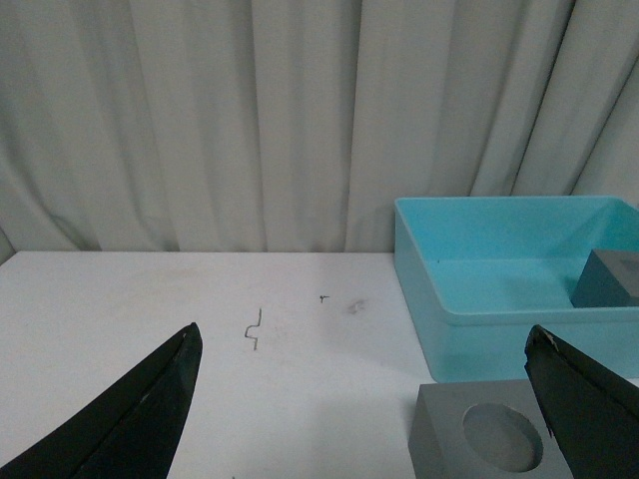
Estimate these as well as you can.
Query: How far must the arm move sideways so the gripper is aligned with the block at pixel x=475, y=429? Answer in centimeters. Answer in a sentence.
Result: Measured sideways from the fingers, the position of the block at pixel x=475, y=429 is 10.0 centimetres to the right.
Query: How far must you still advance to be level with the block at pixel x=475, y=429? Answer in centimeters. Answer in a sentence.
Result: Ignoring sideways offset, the block at pixel x=475, y=429 is ahead of the fingertips along the gripper's pointing direction by 9.6 centimetres.
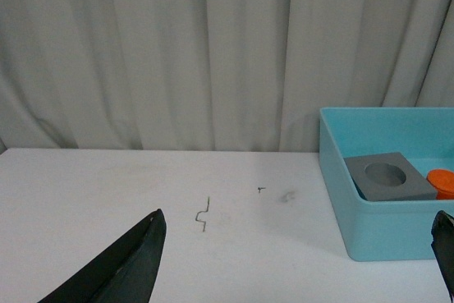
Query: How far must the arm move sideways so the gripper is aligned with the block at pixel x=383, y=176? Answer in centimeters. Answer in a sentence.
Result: Measured sideways from the fingers, the position of the block at pixel x=383, y=176 is 15.0 centimetres to the right.
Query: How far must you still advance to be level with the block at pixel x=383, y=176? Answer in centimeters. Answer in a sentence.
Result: Ignoring sideways offset, the block at pixel x=383, y=176 is ahead of the fingertips along the gripper's pointing direction by 27.1 centimetres.
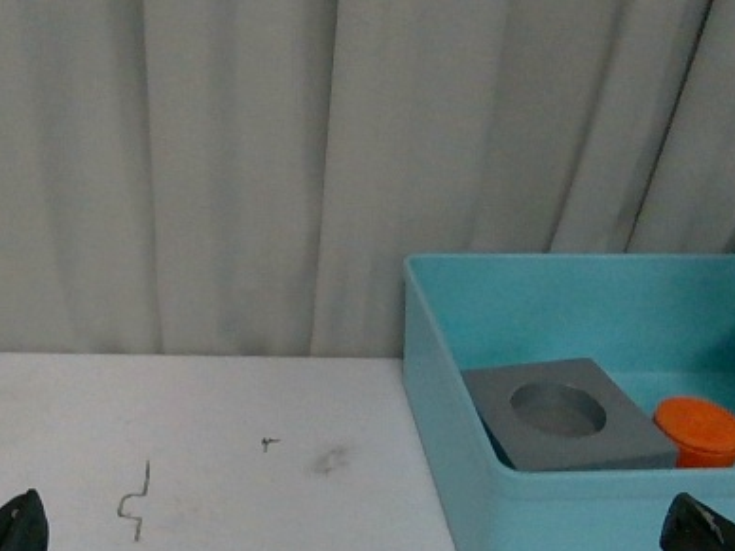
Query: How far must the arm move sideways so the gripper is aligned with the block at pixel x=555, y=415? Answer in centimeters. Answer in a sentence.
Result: Measured sideways from the fingers, the position of the block at pixel x=555, y=415 is 15.3 centimetres to the right.
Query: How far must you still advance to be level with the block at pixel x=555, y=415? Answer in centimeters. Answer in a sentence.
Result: Ignoring sideways offset, the block at pixel x=555, y=415 is ahead of the fingertips along the gripper's pointing direction by 27.0 centimetres.
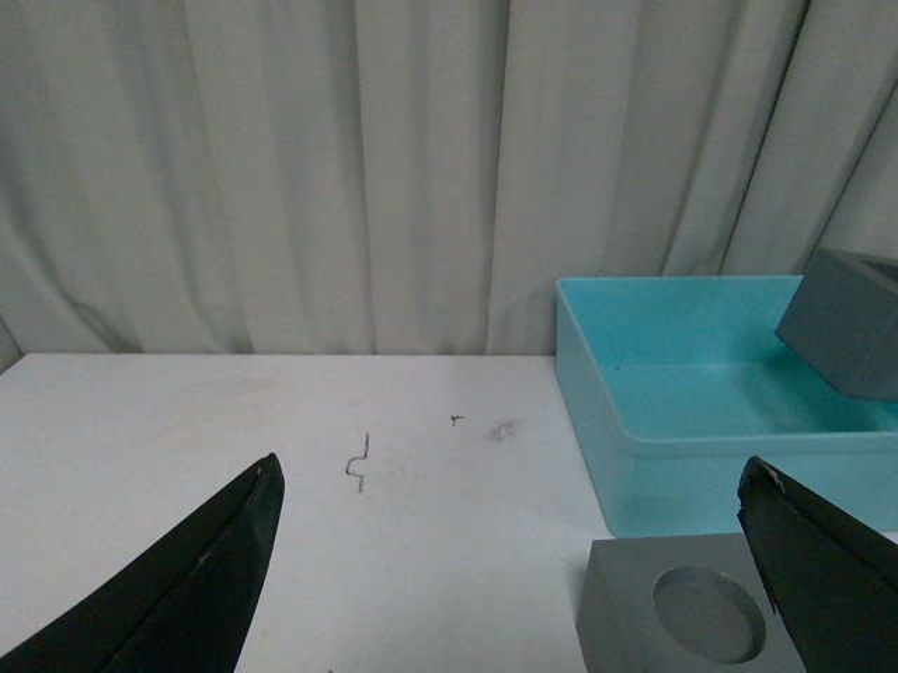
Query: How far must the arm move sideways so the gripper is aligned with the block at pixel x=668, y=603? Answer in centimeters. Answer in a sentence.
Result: Measured sideways from the fingers, the position of the block at pixel x=668, y=603 is 10.0 centimetres to the right.
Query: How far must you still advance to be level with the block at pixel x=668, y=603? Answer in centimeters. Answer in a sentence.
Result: Ignoring sideways offset, the block at pixel x=668, y=603 is ahead of the fingertips along the gripper's pointing direction by 9.6 centimetres.
